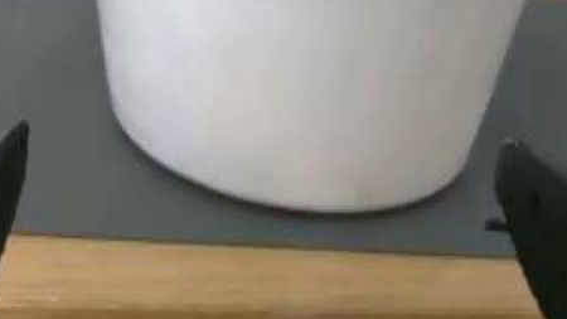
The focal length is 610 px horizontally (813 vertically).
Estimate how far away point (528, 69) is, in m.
0.438
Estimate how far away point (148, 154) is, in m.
0.305
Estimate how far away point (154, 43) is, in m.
0.247
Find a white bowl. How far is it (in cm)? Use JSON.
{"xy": [311, 13], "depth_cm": 22.5}
